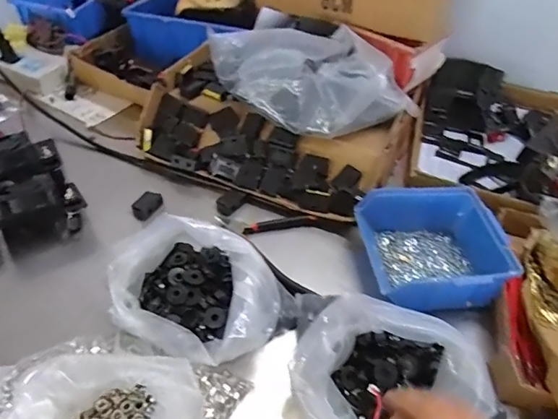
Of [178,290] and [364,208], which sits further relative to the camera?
[364,208]

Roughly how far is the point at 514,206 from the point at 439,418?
0.36 metres

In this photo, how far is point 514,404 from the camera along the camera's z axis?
0.38 m

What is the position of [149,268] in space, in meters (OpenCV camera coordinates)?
(-0.120, 0.054, 0.408)

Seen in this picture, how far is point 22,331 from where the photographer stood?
18.80 inches

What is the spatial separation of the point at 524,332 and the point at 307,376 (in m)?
0.23

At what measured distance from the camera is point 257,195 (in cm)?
54.1

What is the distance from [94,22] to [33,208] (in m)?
0.48

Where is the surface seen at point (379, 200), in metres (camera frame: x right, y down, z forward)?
(0.113, -0.010, 0.496)

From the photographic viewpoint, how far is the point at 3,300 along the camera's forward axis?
48.0 centimetres

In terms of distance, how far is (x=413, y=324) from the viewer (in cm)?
35.9

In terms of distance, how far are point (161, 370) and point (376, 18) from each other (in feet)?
1.83

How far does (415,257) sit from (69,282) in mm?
393

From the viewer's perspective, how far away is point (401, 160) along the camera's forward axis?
0.62 m

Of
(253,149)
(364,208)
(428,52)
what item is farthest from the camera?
(428,52)

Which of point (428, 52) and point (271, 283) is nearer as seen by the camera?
point (271, 283)

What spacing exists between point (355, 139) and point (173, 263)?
10.74 inches

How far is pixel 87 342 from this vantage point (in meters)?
0.38

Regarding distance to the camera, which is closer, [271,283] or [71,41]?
[271,283]

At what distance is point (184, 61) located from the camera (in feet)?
2.00

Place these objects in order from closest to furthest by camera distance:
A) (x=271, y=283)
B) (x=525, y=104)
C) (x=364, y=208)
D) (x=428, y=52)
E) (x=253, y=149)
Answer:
1. (x=271, y=283)
2. (x=364, y=208)
3. (x=253, y=149)
4. (x=428, y=52)
5. (x=525, y=104)

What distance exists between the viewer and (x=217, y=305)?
1.343 ft

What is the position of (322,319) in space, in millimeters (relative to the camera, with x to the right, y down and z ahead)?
(34, 86, 344)
